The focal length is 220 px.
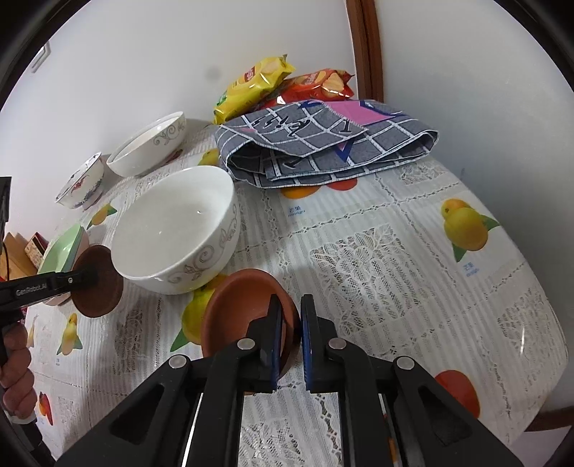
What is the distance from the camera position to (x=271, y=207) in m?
0.222

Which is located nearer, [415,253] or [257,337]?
[257,337]

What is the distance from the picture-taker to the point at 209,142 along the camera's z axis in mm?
373

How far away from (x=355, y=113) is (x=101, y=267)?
35.4 centimetres

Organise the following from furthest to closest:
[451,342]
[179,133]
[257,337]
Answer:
[179,133]
[451,342]
[257,337]

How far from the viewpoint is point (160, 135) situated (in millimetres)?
304

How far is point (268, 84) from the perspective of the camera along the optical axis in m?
0.315

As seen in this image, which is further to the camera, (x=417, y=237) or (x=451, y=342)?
(x=417, y=237)

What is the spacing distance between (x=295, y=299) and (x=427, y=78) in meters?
0.463

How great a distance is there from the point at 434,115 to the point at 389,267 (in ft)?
1.242

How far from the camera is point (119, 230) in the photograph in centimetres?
15.9

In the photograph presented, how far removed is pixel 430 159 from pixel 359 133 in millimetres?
103

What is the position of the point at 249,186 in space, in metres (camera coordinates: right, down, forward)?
(-0.049, -0.068, 0.247)

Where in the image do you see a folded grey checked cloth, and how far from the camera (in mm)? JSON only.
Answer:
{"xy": [323, 140], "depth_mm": 239}

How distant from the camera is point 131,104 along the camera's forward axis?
0.352 metres

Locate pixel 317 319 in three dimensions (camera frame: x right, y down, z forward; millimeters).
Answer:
(12, 34, 96)

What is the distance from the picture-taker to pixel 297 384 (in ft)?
0.400

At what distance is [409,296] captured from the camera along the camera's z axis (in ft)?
0.468
